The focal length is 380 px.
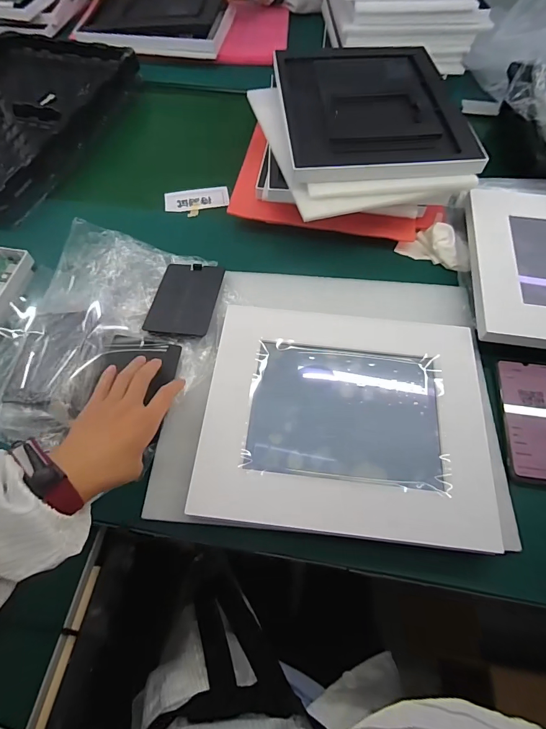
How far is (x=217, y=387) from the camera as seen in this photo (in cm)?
42.8

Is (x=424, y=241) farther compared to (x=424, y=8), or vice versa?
(x=424, y=8)

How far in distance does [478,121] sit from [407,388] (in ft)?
2.181

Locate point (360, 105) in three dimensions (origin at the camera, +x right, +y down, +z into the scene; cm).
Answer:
(12.4, -36.9, 54.4)

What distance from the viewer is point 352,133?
526 mm

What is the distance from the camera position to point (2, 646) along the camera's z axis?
40.3cm

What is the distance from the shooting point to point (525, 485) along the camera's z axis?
0.402 m

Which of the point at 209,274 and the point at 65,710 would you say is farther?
the point at 65,710

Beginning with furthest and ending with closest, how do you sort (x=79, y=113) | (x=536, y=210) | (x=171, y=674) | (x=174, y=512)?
(x=79, y=113) > (x=536, y=210) > (x=171, y=674) > (x=174, y=512)

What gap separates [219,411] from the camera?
1.368 feet

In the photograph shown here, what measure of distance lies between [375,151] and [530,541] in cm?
49.8

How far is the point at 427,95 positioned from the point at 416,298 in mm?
286

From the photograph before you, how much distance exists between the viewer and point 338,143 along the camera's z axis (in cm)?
51.9

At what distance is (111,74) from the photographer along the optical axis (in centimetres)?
71.0

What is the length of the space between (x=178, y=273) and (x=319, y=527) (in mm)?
370

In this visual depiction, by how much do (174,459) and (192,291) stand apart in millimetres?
226

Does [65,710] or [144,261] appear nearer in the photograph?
[144,261]

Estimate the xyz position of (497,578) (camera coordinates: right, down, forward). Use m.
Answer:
(0.217, 0.207, 0.369)

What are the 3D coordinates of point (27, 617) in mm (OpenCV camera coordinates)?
(-276, 284, 429)

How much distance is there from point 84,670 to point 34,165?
31.42 inches

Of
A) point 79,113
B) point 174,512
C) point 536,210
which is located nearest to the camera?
point 174,512

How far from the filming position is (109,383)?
0.399 m

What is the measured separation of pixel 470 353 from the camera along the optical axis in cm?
45.2
